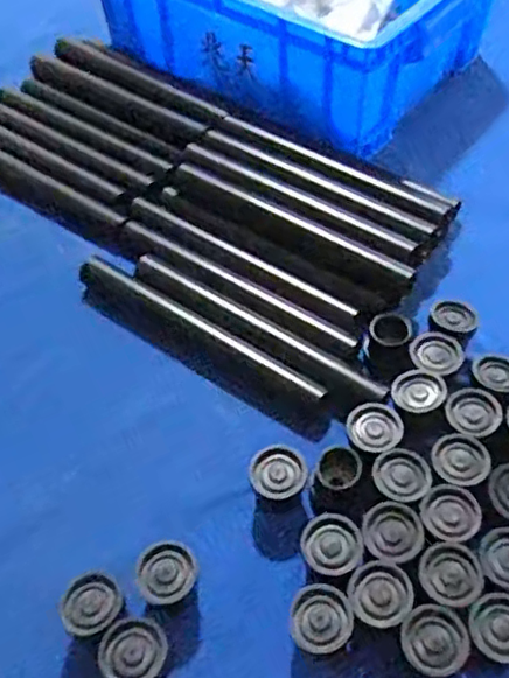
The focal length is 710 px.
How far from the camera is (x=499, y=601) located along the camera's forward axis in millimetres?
390

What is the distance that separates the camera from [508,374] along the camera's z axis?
47.3cm

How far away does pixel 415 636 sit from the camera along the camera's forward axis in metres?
0.38

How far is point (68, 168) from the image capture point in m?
0.64

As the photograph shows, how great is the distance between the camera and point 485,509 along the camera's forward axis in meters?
0.42

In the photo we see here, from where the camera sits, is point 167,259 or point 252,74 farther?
point 252,74

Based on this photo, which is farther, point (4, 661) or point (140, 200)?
point (140, 200)

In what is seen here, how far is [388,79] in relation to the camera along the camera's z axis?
60.9 cm

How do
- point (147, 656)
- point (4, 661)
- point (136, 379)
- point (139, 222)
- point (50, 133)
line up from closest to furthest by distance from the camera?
1. point (147, 656)
2. point (4, 661)
3. point (136, 379)
4. point (139, 222)
5. point (50, 133)

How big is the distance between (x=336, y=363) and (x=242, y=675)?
0.20 m

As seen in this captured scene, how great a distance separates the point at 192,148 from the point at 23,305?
0.19 m

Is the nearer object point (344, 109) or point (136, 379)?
point (136, 379)

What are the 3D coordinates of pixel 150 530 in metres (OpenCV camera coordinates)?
(-0.067, 0.124, 0.466)

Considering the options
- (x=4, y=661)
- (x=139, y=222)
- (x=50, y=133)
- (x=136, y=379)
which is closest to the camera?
(x=4, y=661)

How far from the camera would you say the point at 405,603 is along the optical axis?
15.42 inches

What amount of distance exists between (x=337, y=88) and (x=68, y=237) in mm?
263

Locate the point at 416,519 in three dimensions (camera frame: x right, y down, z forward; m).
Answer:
(0.095, 0.106, 0.417)

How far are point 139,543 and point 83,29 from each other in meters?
0.68

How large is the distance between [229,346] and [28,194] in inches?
9.97

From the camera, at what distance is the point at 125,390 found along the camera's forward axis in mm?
522

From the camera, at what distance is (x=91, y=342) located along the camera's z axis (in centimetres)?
54.1

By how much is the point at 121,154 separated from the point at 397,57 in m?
0.26

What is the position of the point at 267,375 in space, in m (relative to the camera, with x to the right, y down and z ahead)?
(0.010, 0.026, 0.508)
